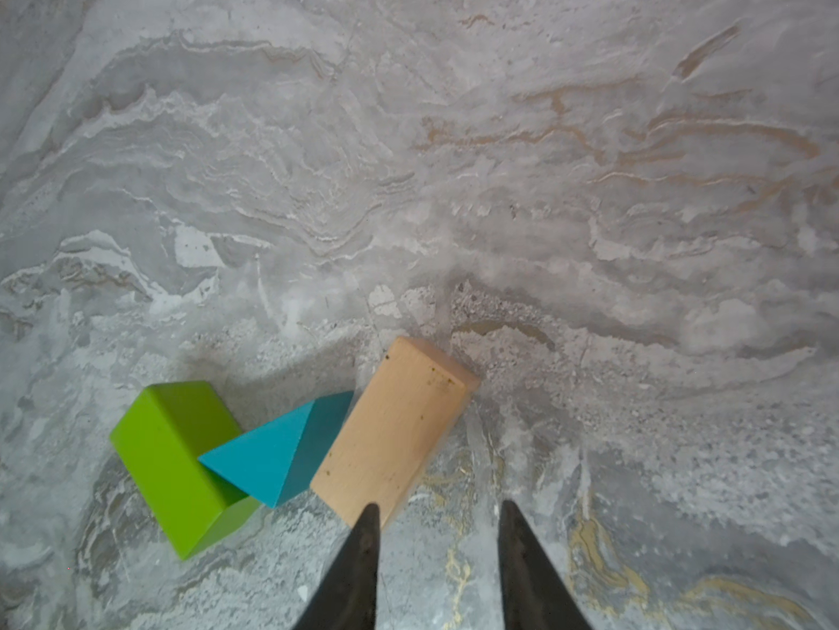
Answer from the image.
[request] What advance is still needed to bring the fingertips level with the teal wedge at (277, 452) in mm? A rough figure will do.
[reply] 35
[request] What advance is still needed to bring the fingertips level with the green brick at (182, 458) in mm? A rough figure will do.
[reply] 39
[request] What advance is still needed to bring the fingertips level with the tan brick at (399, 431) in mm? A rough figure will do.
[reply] 27
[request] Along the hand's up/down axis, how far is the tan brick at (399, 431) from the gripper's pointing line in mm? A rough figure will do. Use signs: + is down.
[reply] -5
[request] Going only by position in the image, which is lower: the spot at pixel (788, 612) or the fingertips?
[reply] the spot at pixel (788, 612)
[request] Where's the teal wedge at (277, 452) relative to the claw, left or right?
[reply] left
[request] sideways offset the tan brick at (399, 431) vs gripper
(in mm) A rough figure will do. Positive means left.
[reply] 15
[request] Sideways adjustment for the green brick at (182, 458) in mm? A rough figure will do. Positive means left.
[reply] 101
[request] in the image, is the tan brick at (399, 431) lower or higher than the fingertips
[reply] higher
